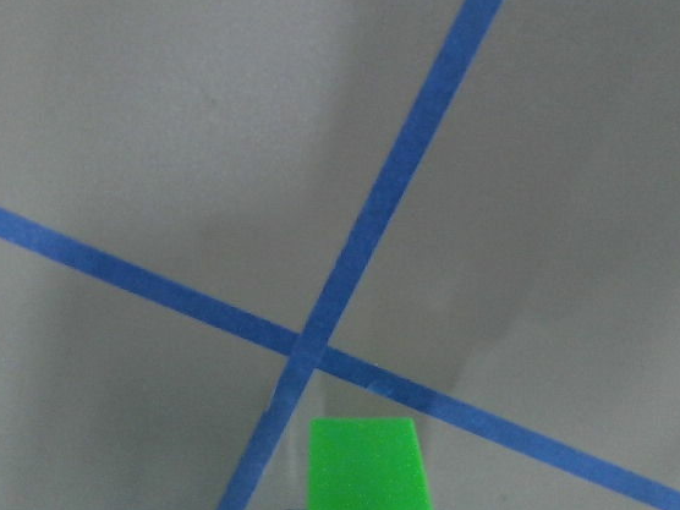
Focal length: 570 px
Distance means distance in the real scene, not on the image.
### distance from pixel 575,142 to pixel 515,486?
130 mm

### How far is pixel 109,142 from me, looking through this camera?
178 mm

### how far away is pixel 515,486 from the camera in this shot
220 mm

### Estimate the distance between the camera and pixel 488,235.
189 mm

